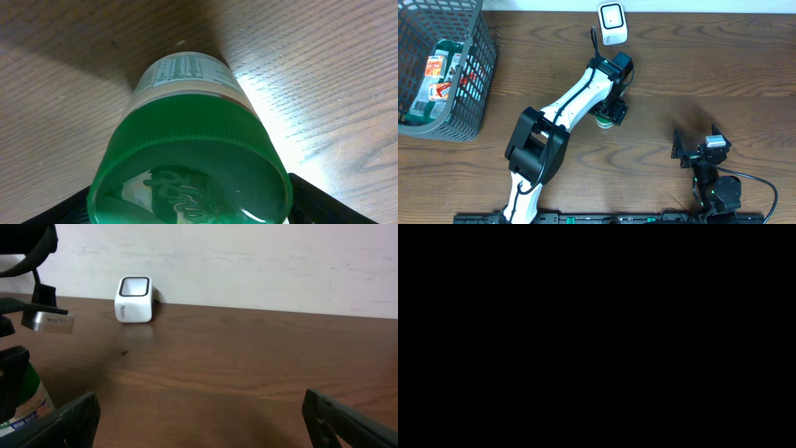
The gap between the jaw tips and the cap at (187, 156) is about 4 cm.
